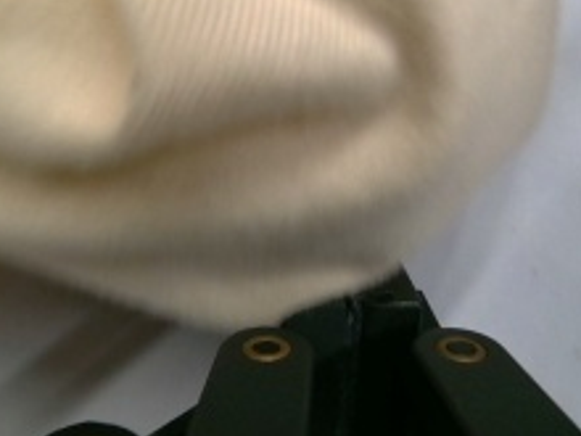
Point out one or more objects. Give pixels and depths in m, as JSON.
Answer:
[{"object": "cream ribbed garment", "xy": [170, 133], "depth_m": 0.079}]

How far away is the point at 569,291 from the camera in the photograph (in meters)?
0.126

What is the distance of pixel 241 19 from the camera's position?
77 mm

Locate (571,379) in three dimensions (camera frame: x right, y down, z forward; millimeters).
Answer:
(57, 33, 116)

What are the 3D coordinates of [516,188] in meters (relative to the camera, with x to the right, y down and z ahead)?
(0.053, -0.007, 0.138)

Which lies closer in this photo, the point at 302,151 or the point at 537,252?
the point at 302,151

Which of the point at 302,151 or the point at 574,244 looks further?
the point at 574,244

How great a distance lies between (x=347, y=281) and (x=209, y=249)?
2.2cm

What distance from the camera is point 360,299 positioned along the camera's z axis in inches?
3.29

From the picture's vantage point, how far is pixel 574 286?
0.128m

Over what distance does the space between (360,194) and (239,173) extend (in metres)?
0.018

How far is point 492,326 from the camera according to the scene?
0.387ft

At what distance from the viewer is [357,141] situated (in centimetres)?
8.6

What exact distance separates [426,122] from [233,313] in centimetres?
4.1

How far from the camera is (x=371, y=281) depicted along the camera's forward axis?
0.298 ft

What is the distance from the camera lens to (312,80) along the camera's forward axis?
3.09 inches

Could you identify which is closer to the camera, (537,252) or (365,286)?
(365,286)
